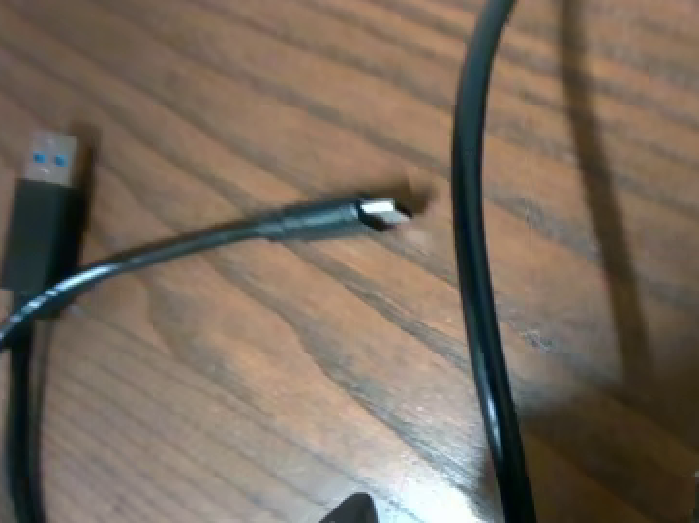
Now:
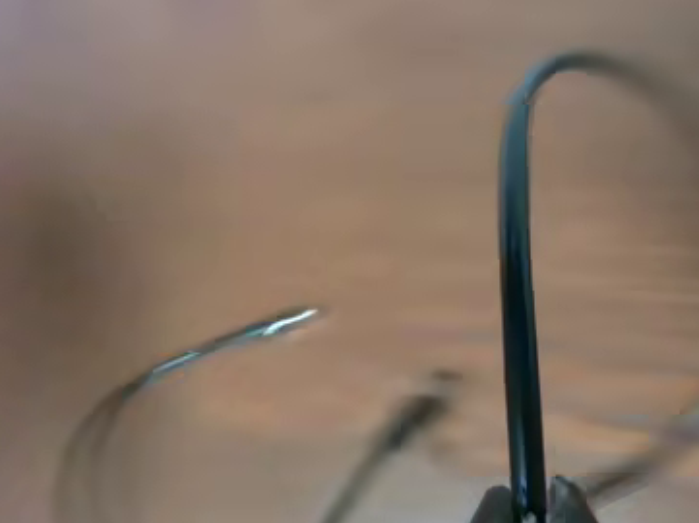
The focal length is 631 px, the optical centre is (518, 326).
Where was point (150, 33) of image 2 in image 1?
out of view
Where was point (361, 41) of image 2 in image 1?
out of view
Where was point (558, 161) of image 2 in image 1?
out of view
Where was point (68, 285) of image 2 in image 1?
[27, 24]
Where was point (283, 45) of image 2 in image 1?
out of view
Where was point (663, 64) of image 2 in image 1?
out of view
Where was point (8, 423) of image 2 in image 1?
out of view
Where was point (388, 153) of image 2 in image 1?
out of view
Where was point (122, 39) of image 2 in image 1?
out of view
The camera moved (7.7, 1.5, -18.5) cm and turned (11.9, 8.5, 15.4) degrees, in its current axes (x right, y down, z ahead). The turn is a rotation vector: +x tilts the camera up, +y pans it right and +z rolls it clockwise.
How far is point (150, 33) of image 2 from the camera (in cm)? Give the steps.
Same point in image 1: out of view, so can't triangulate
Estimated depth ≈ 36.3 cm
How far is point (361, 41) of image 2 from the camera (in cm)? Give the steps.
Same point in image 1: out of view, so can't triangulate
Estimated depth ≈ 33.1 cm
